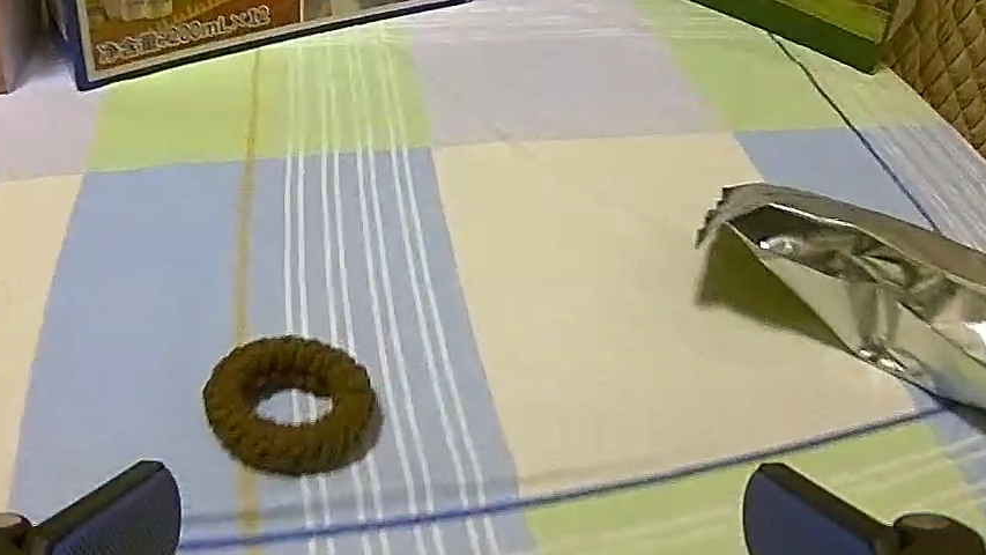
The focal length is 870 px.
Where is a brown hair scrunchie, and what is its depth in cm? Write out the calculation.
Location: (271, 365)
Endpoints: (202, 393), (375, 417)
Size in pixels = √((375 - 202)² + (417 - 393)²) = 175 px
Actual size ≈ 5.0 cm
Depth = focal length · actual size / size in pixels = 870 · 5.0 / 175 = 24.9 cm
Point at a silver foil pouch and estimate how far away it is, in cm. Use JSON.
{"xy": [926, 308], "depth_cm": 25.7}
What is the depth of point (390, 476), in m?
0.238
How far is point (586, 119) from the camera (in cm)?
39.1
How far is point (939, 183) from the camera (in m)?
0.382
